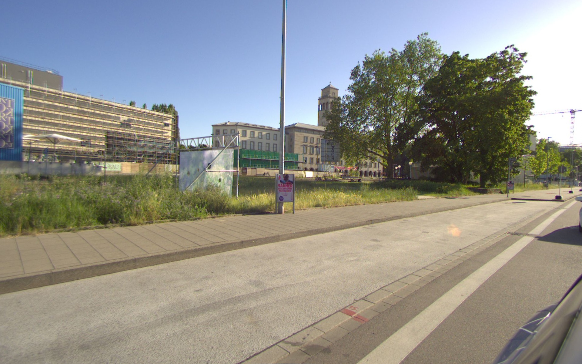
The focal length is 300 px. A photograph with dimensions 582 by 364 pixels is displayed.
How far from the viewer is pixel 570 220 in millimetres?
11969

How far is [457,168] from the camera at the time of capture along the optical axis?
37854mm

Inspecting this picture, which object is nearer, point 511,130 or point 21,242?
point 21,242

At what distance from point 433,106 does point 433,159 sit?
18.8ft

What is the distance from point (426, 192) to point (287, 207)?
16.8 meters

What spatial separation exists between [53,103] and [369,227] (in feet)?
287

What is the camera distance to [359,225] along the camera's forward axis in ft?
28.9

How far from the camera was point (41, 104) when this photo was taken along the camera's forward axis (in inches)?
2739

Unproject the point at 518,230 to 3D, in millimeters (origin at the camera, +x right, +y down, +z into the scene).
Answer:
(7270, 1577, 9448)

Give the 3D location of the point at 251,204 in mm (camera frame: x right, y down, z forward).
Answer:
(-1188, 828, 10025)

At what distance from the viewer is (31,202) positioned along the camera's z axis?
20.6ft

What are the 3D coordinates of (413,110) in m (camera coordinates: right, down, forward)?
(16.88, -8.69, 40.02)

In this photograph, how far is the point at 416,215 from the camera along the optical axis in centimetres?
1147

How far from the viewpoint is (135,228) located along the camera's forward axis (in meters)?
6.33

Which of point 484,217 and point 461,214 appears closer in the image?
point 484,217

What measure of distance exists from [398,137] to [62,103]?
253 ft

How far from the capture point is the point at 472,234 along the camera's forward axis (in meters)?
8.42

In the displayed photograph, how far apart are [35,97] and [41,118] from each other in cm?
474

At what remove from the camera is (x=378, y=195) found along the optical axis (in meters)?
15.8

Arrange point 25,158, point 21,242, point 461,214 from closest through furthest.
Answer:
point 21,242, point 461,214, point 25,158

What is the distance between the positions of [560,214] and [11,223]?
19.9 meters

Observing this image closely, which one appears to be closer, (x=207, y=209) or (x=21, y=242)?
(x=21, y=242)

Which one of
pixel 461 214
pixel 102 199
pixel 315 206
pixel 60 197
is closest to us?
pixel 60 197
